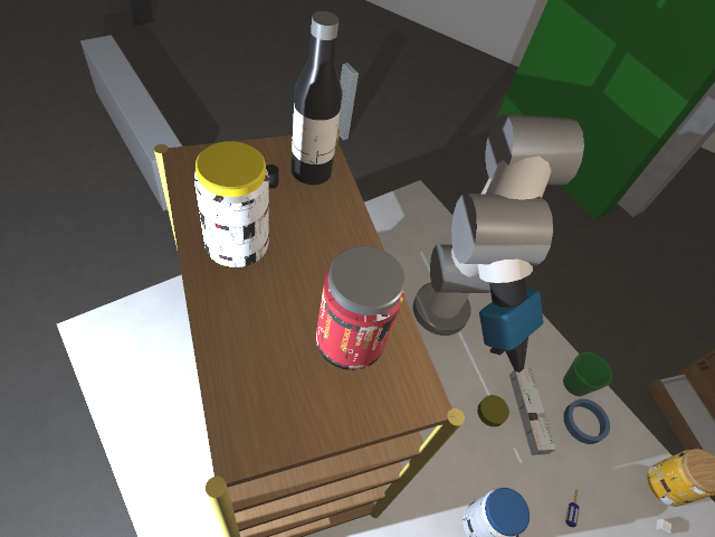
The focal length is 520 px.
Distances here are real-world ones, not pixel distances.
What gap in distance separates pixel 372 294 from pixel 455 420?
0.189m

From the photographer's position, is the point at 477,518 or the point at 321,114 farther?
the point at 477,518

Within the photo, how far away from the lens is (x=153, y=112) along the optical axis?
2147 millimetres

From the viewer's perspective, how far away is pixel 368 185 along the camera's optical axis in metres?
2.478

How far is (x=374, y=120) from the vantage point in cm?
276.8

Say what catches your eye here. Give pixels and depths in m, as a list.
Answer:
- jar (232, 203): 0.544 m
- cylinder (493, 411): 1.133 m
- box (532, 413): 1.128 m

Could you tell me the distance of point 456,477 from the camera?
1062 mm

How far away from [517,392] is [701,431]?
1256mm

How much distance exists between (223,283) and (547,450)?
814 mm

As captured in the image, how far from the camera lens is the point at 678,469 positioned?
102.5cm

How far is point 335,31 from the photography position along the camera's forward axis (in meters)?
0.579

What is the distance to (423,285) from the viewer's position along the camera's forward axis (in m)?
1.291

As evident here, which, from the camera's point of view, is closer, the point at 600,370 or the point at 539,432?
the point at 539,432

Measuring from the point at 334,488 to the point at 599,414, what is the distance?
718 mm

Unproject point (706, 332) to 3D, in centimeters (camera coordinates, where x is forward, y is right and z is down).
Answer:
(224.5, 151.8, 27.9)

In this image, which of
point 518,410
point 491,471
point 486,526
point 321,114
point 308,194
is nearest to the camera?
point 321,114

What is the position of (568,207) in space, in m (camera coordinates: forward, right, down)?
(2.583, 1.054, -0.305)

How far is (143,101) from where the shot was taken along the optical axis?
2.178 metres
